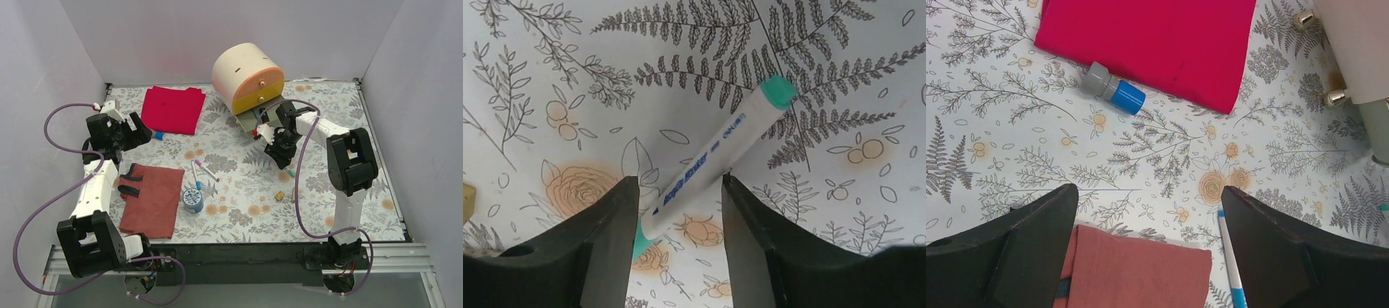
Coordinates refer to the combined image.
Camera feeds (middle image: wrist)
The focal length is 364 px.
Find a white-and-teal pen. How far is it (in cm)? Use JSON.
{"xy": [714, 153], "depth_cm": 14.3}
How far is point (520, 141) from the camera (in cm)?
16.0
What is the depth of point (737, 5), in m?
0.12
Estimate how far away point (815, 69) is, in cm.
12.4
